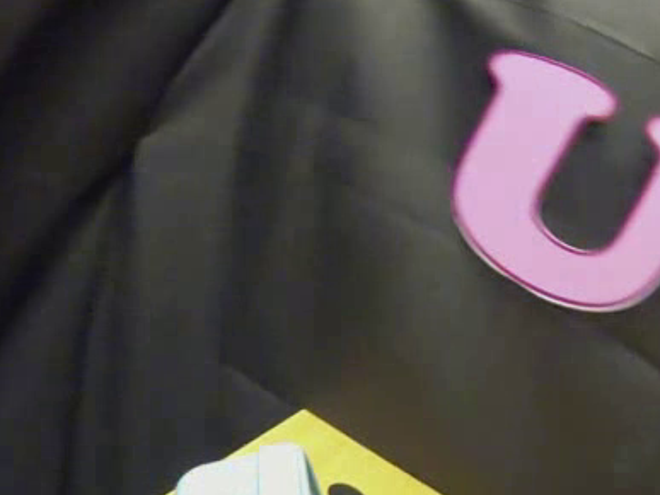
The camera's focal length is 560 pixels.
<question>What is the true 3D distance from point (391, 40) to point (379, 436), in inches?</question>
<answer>24.2</answer>
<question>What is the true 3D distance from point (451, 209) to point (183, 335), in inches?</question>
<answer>17.2</answer>
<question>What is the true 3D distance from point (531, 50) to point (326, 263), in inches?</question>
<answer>16.3</answer>
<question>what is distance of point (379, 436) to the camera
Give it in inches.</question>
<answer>28.3</answer>
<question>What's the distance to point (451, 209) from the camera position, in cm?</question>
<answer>65.3</answer>
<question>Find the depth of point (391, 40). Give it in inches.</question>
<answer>26.5</answer>
